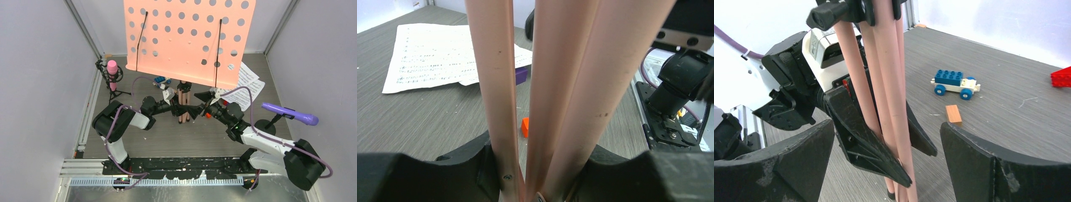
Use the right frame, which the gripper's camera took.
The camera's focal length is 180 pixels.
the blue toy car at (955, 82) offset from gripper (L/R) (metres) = 0.16 to the right
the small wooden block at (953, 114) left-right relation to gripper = right
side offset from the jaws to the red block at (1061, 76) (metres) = 0.37 to the right
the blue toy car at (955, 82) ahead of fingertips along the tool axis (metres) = 0.24
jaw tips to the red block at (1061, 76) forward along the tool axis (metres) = 0.21
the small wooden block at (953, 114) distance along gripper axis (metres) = 0.15
